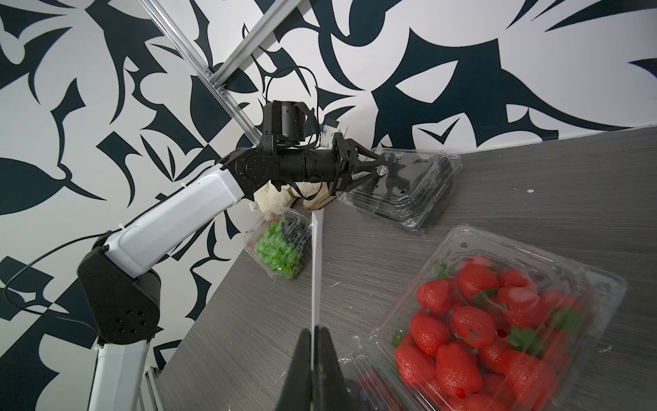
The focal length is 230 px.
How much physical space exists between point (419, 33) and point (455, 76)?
3.87 inches

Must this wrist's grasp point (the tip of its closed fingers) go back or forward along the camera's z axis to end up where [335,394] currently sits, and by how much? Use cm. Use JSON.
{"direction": "back", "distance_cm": 3.2}

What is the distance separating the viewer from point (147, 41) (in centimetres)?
63.9

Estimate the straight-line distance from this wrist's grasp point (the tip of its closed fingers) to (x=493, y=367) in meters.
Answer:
0.24

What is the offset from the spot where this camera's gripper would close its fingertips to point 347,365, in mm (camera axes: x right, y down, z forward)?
(39, 135, 194)

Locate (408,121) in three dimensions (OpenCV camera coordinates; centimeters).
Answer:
(21.2, -18.6, 53.0)

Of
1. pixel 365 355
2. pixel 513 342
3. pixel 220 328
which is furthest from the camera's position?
pixel 220 328

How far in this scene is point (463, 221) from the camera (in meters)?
0.39

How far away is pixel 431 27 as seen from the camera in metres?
0.39

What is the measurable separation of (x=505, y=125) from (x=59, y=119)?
37.64 inches

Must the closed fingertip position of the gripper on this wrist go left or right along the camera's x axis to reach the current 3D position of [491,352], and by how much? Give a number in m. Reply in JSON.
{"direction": "right", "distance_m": 0.175}

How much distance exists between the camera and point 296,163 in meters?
0.39

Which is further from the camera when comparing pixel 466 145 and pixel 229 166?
pixel 466 145

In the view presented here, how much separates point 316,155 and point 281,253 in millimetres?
227

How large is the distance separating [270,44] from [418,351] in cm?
64.9

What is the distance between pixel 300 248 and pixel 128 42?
684 millimetres

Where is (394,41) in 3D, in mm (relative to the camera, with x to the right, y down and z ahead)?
(147, -292, 432)

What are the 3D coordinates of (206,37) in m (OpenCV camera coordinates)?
(-0.308, -0.443, 0.640)

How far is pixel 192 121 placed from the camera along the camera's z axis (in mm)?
720

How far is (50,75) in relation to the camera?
20.34 inches

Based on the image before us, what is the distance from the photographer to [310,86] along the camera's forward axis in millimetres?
597

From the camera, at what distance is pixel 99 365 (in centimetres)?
31.5

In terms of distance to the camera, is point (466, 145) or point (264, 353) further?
point (466, 145)

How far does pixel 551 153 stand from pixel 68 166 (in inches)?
38.82

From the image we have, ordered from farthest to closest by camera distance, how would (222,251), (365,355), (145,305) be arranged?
(222,251) > (145,305) > (365,355)

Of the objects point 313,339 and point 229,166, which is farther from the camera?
point 229,166

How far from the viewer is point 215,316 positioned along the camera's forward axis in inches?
24.91
